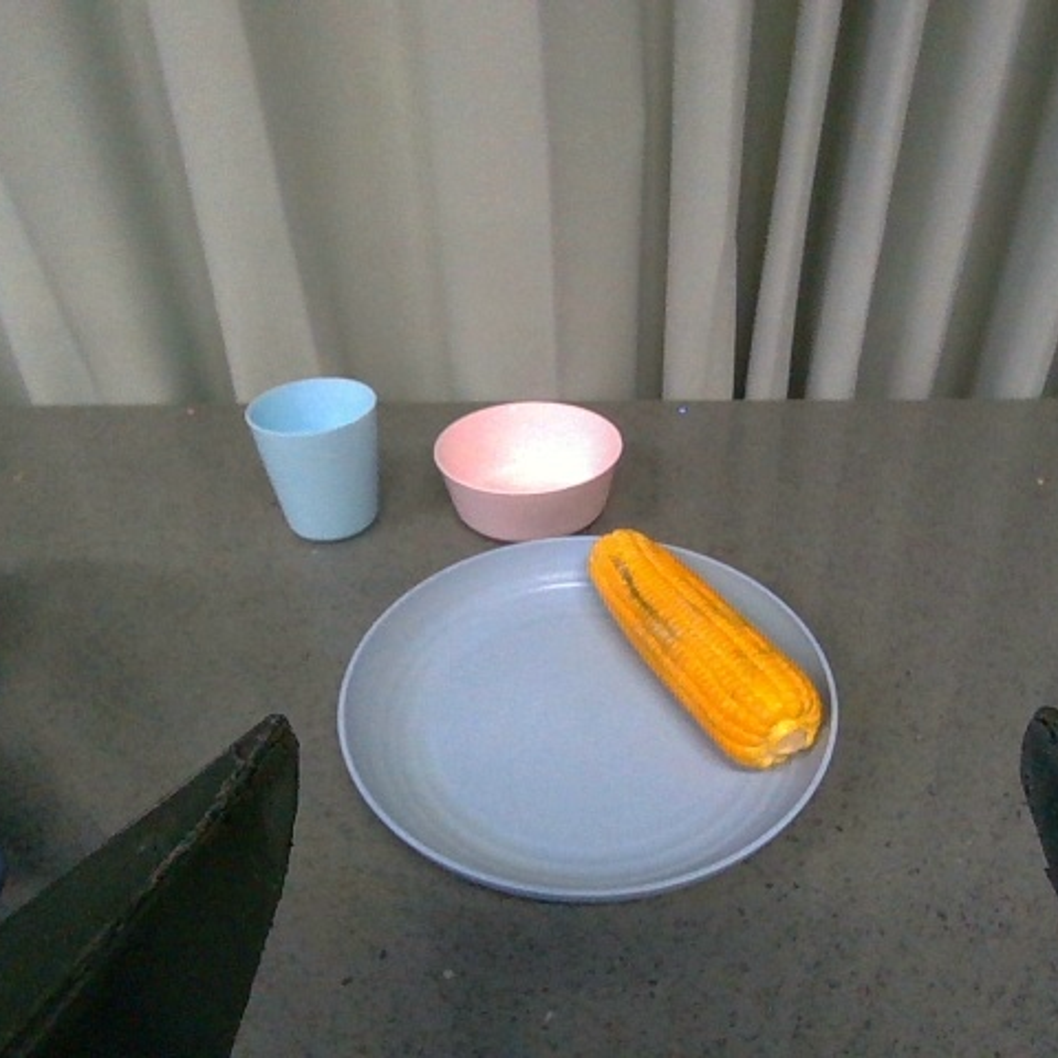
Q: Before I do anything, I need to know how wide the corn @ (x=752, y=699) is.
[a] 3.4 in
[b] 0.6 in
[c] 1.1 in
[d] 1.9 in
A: d
